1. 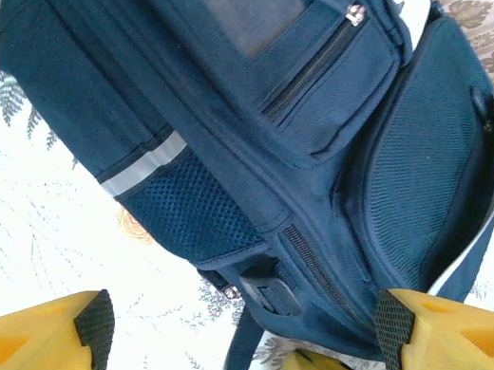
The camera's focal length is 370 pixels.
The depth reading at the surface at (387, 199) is 0.221 m.
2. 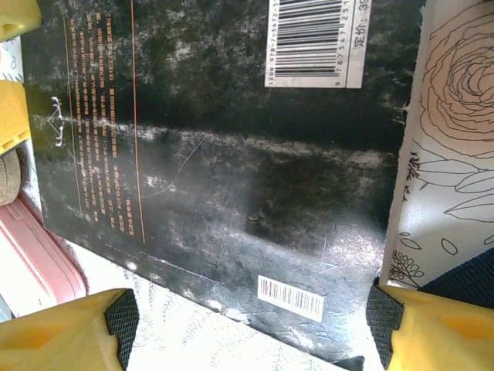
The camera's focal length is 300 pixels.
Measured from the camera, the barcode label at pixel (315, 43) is 0.086 m away.
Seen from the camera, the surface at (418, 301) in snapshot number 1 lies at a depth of 0.082 m.
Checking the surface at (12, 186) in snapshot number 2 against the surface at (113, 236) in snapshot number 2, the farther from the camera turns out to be the surface at (12, 186) in snapshot number 2.
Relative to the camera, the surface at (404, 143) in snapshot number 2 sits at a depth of 0.082 m.
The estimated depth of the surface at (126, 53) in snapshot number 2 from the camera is 0.124 m.
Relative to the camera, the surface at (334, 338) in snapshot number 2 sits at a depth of 0.108 m.
